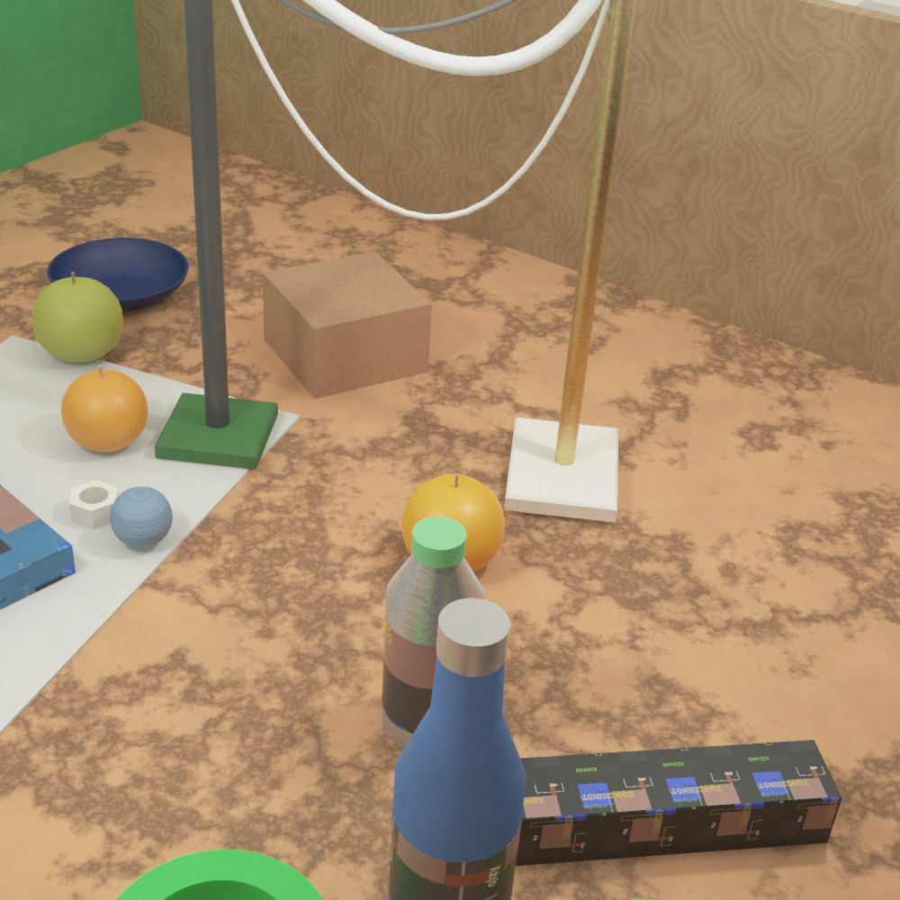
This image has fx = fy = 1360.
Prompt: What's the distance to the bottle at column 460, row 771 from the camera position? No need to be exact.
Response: Approximately 0.59 m.

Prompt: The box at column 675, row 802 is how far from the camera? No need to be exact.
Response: That's 0.74 m.

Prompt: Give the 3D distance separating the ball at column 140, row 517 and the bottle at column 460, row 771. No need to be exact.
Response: Close to 0.41 m.

